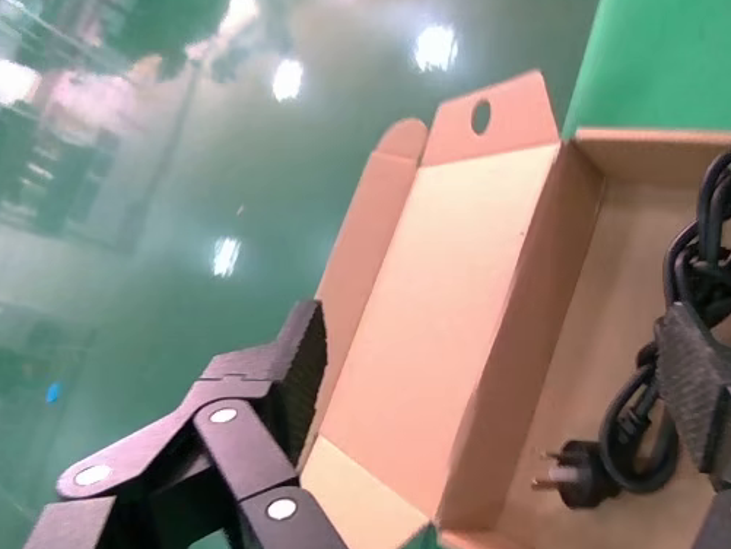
Quick one: depth of the point at (502,175)? [m] Number only.

0.448

The point at (451,548) vs the point at (702,38), which is nearer the lens?

point at (451,548)

which is nearer, the point at (438,218) or the point at (426,392)

point at (426,392)

What is the distance between the camera and the point at (587,194)? [m] Number only.

0.386

Check: the point at (613,238) nearer than 0.71 meters to camera? Yes or no?

yes

